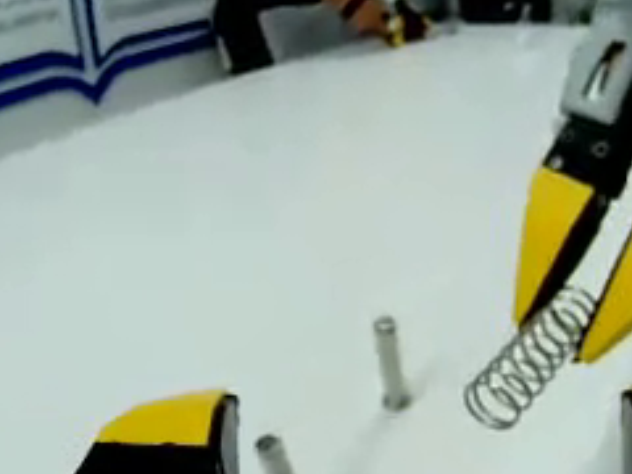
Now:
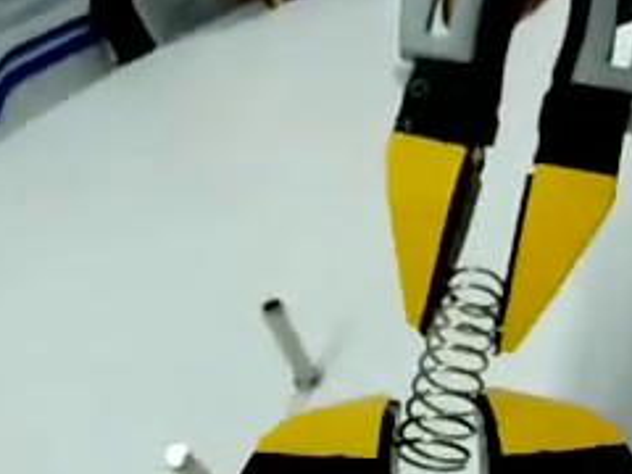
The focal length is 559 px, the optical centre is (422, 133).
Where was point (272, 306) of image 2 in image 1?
[382, 327]
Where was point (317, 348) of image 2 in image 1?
[412, 372]
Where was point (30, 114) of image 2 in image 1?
[137, 101]
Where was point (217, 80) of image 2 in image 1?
[334, 105]
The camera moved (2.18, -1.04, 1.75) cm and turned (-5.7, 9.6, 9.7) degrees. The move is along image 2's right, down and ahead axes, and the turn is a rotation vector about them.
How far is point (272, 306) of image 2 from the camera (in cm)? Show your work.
Same point in image 1: (382, 327)
Lens distortion: too large to triangulate
Depth ≈ 25.9 cm
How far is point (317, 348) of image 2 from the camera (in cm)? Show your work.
Same point in image 1: (412, 372)
Lens distortion: too large to triangulate
Depth ≈ 30.1 cm
